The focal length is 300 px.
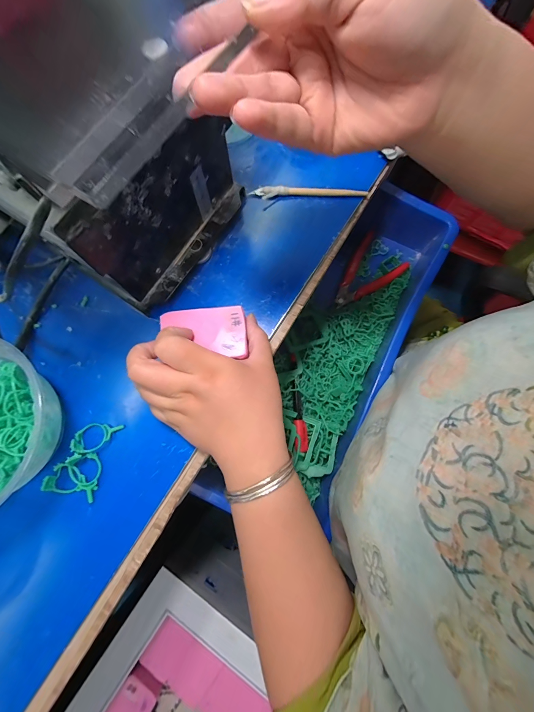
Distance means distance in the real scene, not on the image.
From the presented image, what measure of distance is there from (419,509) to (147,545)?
208 mm

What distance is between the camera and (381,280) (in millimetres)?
424

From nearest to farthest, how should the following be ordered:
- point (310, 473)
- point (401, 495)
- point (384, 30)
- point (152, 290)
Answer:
1. point (384, 30)
2. point (401, 495)
3. point (152, 290)
4. point (310, 473)

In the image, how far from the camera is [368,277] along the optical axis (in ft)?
1.402

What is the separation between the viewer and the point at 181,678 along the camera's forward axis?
367 mm

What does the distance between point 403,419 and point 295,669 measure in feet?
0.624

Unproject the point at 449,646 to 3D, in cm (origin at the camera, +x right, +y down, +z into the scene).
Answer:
(8.2, 13.1, 13.3)

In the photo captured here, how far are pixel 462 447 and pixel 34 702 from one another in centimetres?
34.7

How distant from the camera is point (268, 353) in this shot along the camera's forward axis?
24.9cm

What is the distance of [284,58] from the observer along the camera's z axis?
14.6 centimetres

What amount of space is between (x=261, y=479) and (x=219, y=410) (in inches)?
2.32

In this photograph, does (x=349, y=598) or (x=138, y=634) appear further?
(x=138, y=634)

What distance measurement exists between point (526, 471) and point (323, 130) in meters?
0.215

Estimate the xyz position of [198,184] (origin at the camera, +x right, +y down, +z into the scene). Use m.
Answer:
(-0.057, -0.142, 0.245)

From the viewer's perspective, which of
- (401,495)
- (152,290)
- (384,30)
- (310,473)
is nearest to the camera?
(384,30)

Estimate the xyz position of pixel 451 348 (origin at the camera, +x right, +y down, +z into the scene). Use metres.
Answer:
(0.134, -0.005, 0.215)

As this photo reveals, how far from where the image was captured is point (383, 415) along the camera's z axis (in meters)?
0.271

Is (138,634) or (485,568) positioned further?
(138,634)

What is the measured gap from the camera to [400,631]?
0.162 metres

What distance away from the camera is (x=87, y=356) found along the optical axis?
10.84 inches

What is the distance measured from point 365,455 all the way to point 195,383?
0.469ft

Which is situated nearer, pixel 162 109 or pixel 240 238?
pixel 162 109

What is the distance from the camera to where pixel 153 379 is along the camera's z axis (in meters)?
0.216
